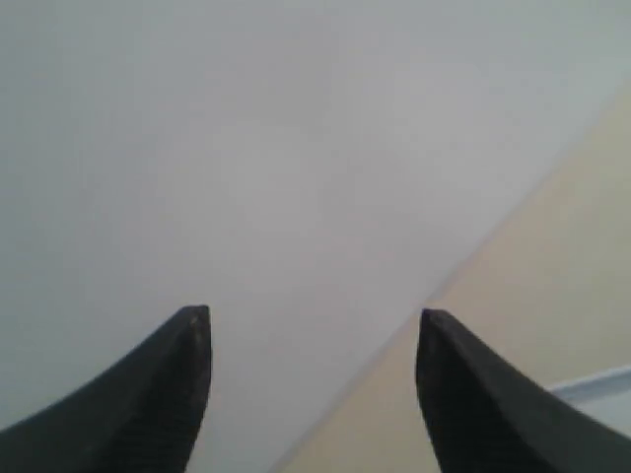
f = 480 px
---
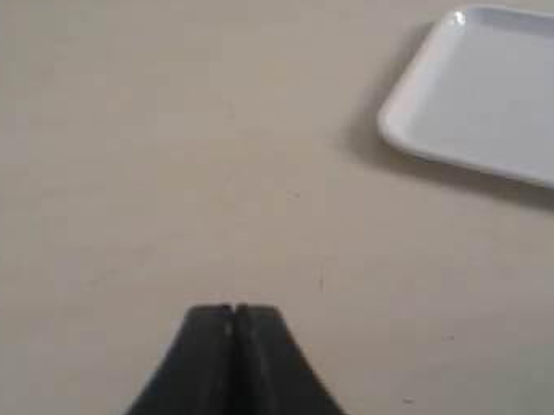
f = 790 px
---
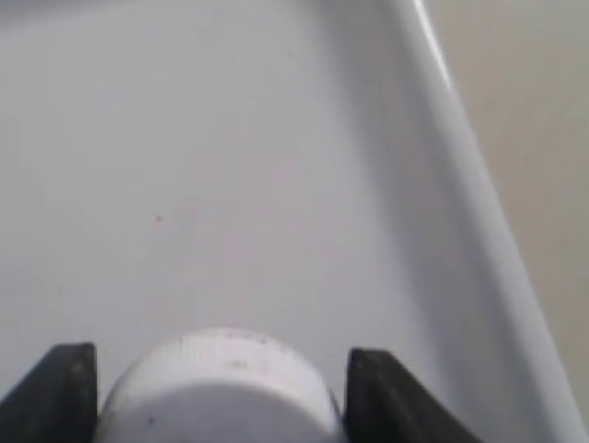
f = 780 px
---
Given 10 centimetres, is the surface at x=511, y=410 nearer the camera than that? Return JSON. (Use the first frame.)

{"answer": true}

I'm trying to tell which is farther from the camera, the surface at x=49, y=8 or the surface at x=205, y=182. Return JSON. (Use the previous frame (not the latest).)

{"answer": "surface at x=49, y=8"}

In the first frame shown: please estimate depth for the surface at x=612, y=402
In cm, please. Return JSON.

{"answer_cm": 42.6}

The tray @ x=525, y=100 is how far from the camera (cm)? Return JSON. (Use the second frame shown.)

{"answer_cm": 48.9}

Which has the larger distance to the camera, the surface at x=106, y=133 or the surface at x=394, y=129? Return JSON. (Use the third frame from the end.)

{"answer": "surface at x=394, y=129"}

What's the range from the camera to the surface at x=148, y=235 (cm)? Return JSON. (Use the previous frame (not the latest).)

{"answer_cm": 39.8}

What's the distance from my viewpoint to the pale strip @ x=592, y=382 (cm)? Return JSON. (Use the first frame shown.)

{"answer_cm": 44.3}

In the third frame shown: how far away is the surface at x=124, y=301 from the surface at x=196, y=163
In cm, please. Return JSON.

{"answer_cm": 3.2}

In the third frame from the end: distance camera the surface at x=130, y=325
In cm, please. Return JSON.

{"answer_cm": 42.4}

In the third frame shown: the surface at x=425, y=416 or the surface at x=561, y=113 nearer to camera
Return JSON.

{"answer": "surface at x=425, y=416"}

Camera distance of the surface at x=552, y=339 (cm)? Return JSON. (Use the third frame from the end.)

{"answer_cm": 50.3}

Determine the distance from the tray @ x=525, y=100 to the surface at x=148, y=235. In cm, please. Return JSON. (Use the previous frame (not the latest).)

{"answer_cm": 24.7}

